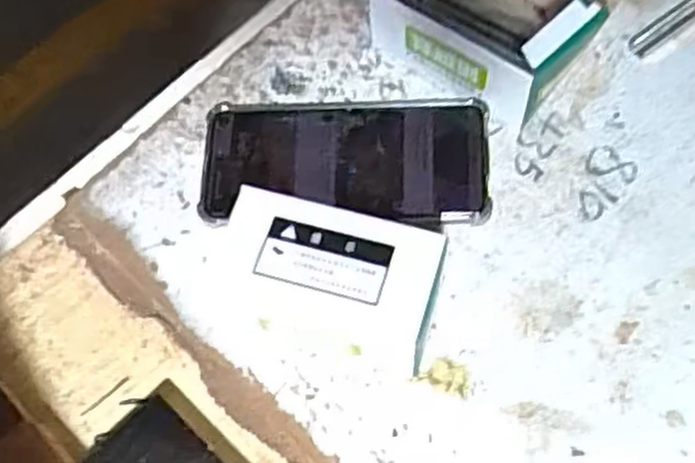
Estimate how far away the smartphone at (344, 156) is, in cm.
44.1
